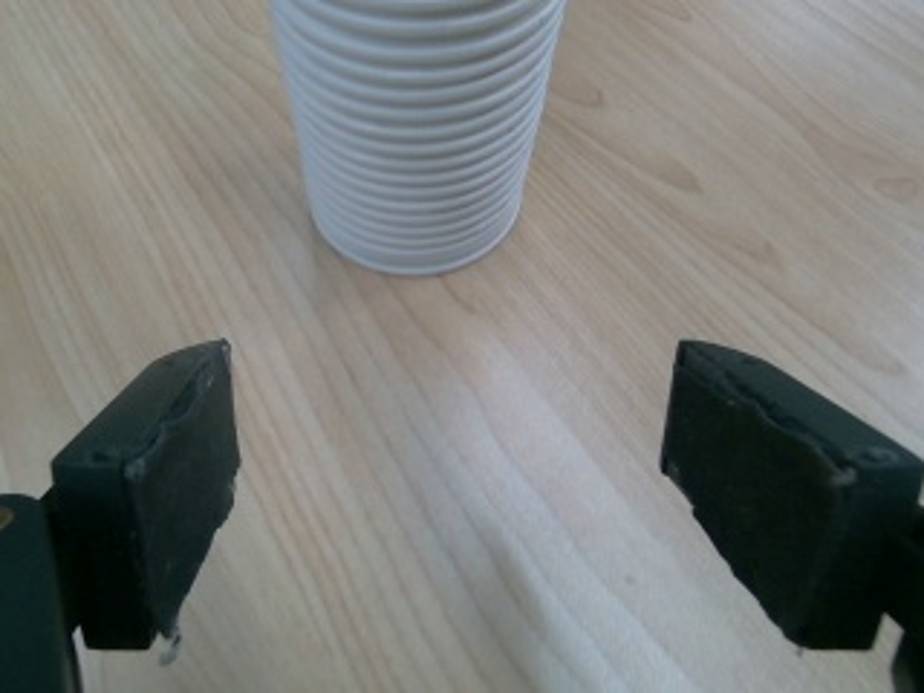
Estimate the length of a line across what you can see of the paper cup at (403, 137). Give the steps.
Actual size ≈ 6.5 cm
Edges: (298, 137), (535, 137)
Size in the image = 535 − 298 = 237 px
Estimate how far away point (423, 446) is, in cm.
17.7
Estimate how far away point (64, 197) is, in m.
0.221
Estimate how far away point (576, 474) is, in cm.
17.2
